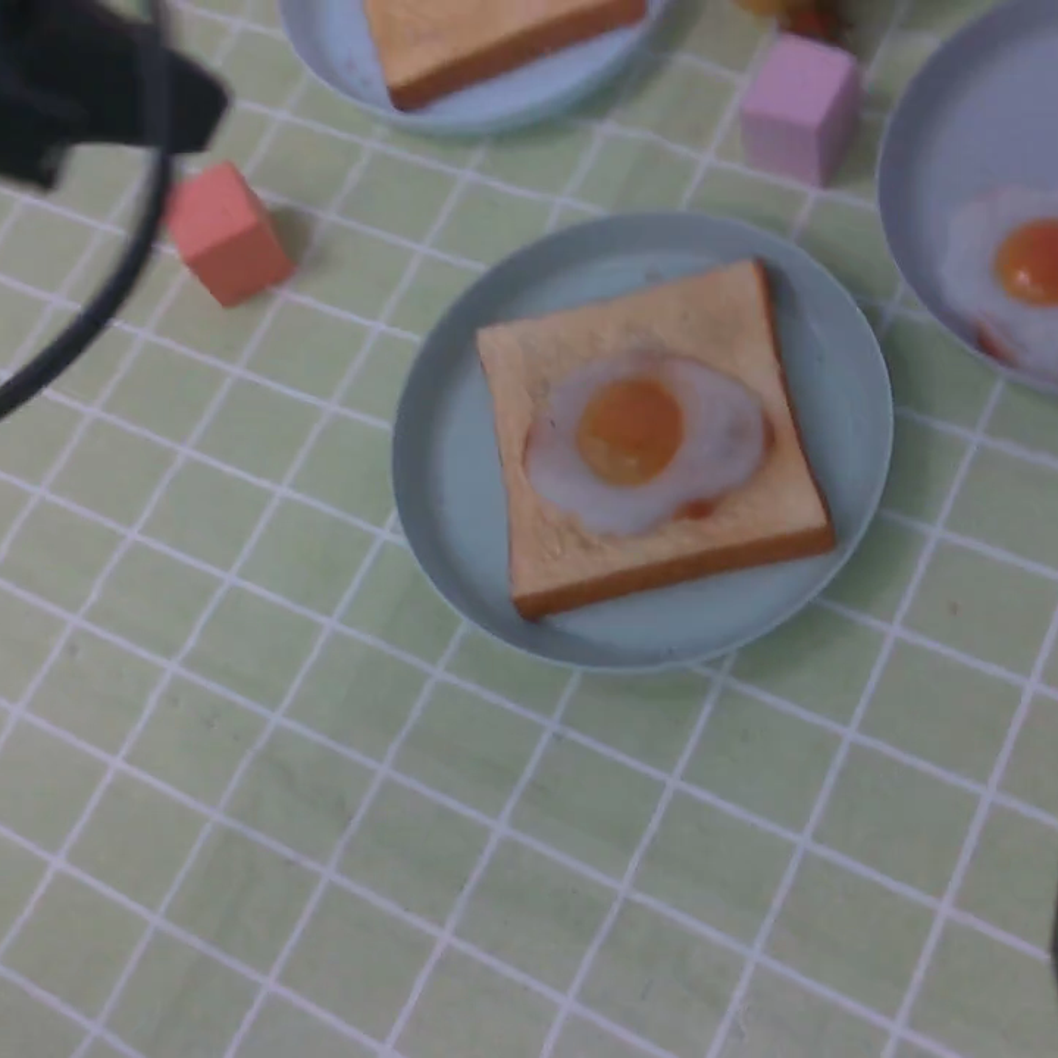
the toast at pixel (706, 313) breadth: 10.9 centimeters
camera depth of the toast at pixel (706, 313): 50.0 centimeters
